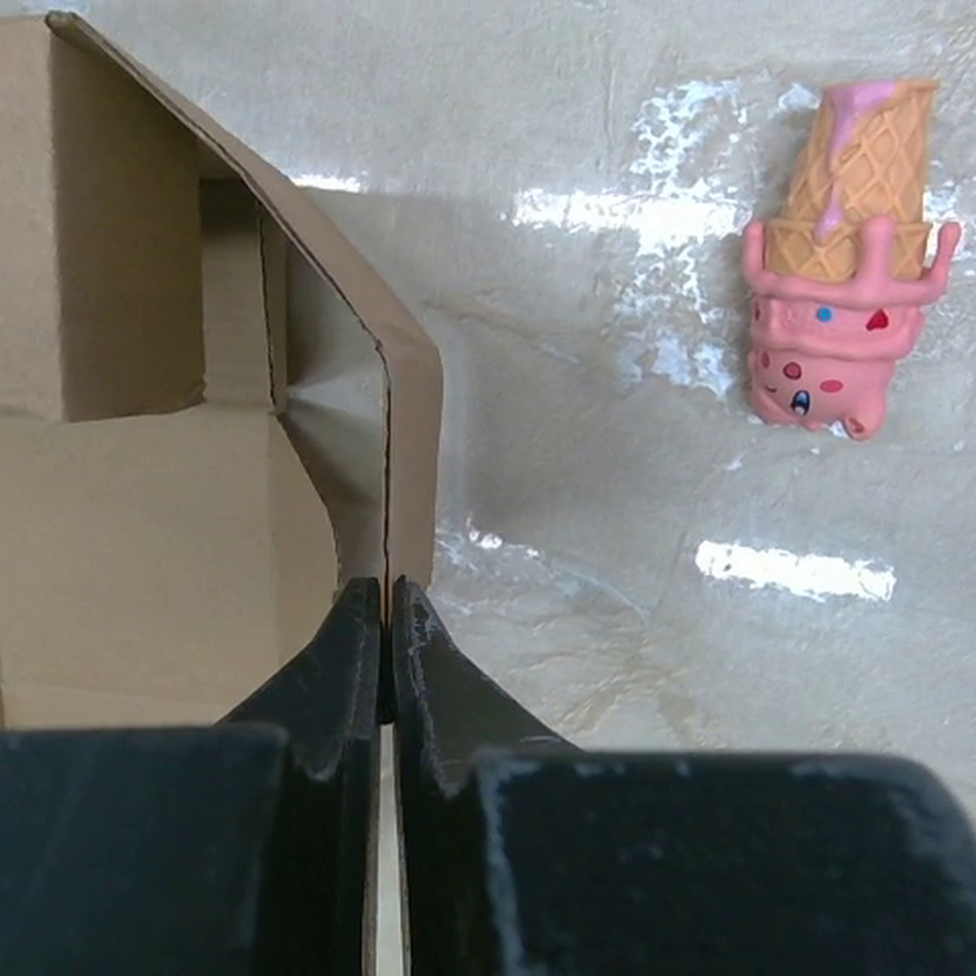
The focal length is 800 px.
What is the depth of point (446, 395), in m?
0.219
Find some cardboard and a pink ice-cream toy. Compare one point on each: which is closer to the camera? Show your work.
Cardboard: pixel (1, 242), depth ≈ 11.8 cm
Pink ice-cream toy: pixel (840, 283), depth ≈ 15.9 cm
Comparison: 11.8 < 15.9
Closer to the camera: cardboard
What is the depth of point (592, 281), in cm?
20.5
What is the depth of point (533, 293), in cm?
20.9
